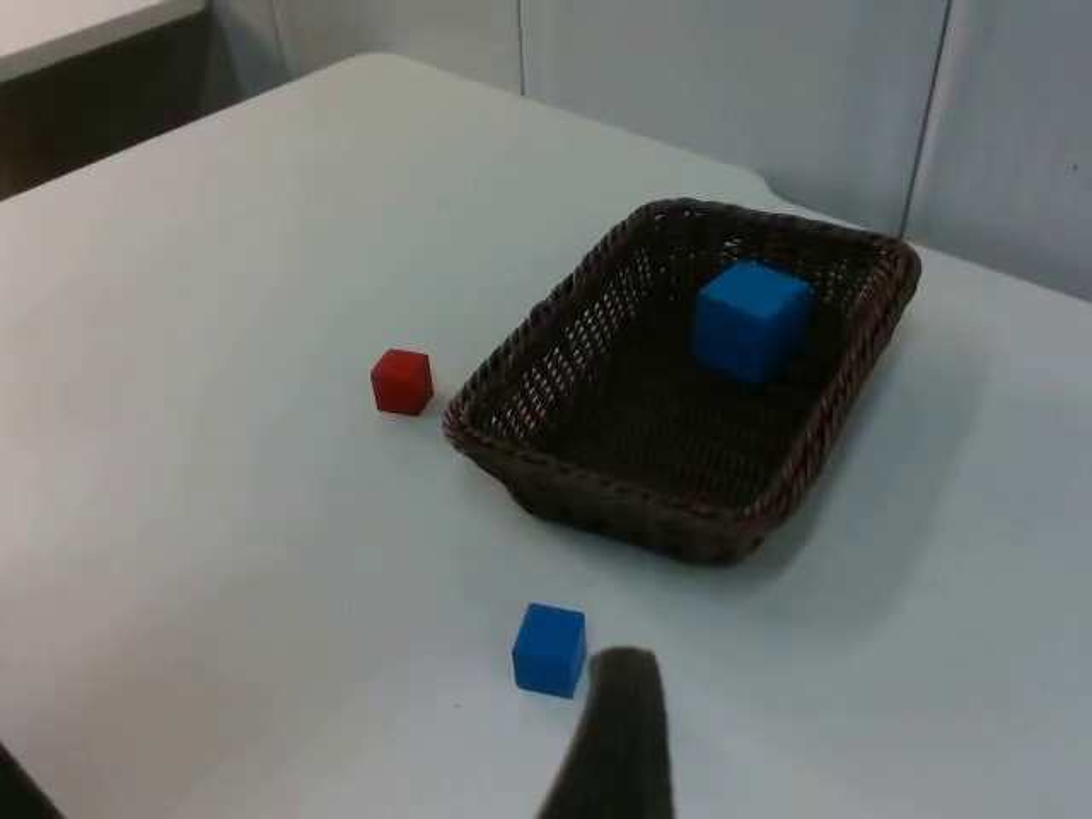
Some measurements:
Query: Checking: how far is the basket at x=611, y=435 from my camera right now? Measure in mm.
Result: ~613 mm.
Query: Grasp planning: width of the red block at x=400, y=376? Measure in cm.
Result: ~3.7 cm.
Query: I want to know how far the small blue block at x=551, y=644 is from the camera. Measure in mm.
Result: ~480 mm.
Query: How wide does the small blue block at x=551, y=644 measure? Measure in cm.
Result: ~3.3 cm.
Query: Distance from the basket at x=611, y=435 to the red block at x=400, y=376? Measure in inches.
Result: ~5.4 in.
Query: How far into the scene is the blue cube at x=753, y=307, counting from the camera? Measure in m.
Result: ~0.610 m.
